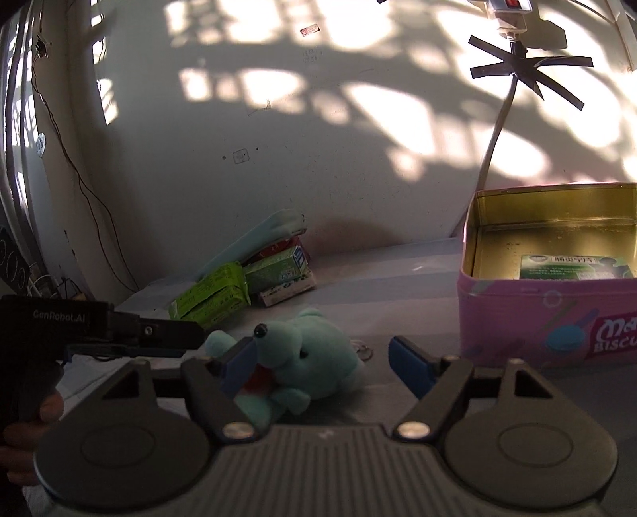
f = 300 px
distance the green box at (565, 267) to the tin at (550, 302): 10.5 cm
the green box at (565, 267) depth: 20.3 cm
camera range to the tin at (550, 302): 14.1 cm
